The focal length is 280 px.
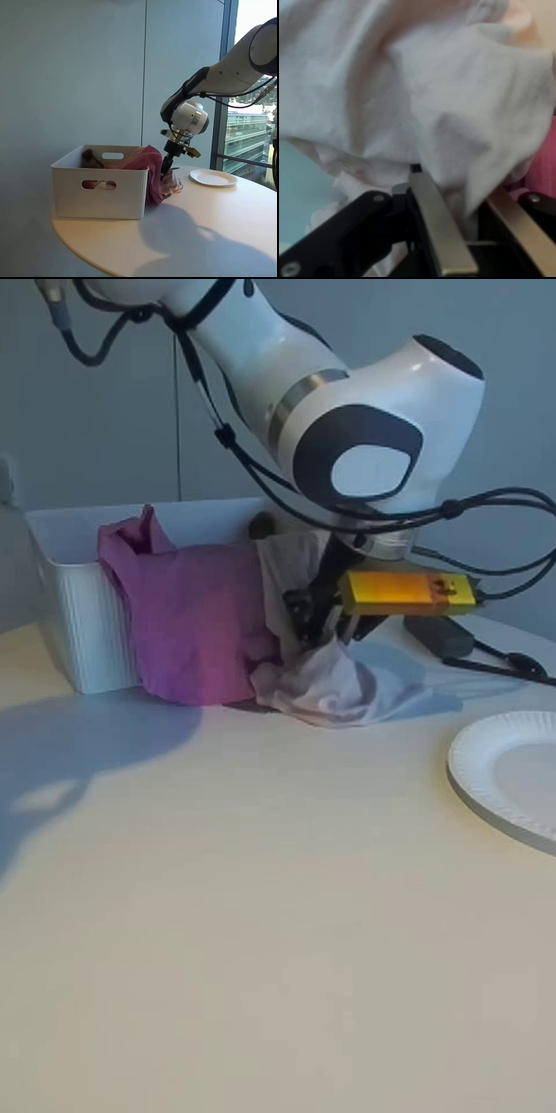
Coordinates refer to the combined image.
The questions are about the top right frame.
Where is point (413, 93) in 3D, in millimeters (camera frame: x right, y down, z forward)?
(-2, -19, 121)

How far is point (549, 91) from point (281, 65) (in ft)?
0.397

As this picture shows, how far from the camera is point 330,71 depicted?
127mm

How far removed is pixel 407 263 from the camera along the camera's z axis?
0.086 m

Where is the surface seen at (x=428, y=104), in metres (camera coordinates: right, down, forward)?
(0.004, -0.014, 0.116)

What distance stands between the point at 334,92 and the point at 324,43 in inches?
0.89

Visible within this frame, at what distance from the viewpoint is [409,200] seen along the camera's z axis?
0.119 metres

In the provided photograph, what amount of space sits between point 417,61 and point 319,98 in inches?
1.99

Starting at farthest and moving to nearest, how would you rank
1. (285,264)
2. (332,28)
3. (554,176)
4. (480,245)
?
(554,176) → (332,28) → (480,245) → (285,264)

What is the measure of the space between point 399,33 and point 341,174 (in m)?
0.085

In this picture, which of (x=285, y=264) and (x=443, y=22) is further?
(x=443, y=22)

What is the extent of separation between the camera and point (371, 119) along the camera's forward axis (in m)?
0.140

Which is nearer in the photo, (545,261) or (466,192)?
(545,261)

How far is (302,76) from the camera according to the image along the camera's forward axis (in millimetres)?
132

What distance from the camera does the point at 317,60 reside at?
0.128 meters

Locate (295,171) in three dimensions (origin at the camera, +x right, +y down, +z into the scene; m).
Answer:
(-0.087, 0.023, 0.194)

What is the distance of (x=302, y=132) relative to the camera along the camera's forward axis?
5.55 inches

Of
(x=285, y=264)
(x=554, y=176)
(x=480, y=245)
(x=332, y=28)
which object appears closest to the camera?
(x=285, y=264)

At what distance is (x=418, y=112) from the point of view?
0.388 feet

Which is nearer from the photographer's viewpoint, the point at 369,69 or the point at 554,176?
the point at 369,69

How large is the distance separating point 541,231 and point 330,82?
4.05 inches

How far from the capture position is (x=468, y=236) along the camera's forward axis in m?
0.134

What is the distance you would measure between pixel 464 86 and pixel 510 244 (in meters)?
0.060
